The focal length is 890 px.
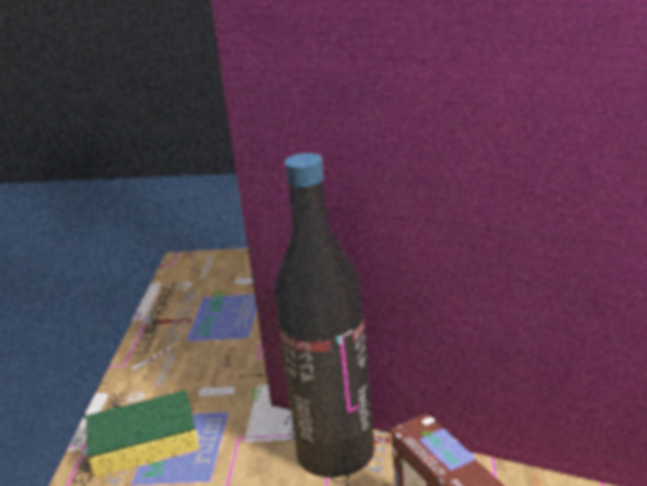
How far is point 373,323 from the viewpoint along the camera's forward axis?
0.831 metres

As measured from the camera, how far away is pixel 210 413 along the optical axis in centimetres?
94.4

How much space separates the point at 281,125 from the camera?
782 mm

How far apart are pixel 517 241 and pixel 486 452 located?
22.8cm

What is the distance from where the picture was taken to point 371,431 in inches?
33.18

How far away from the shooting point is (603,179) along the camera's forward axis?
0.664 meters

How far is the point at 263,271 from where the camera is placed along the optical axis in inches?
34.12

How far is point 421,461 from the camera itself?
0.699 m

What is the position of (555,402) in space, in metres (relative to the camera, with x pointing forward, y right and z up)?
(0.774, 0.203, -0.139)

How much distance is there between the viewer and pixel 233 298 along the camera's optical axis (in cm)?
116.0

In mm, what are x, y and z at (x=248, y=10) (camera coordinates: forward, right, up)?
(747, -63, 195)

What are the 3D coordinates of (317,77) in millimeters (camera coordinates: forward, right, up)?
(743, -5, 138)

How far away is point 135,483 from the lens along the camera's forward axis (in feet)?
2.820
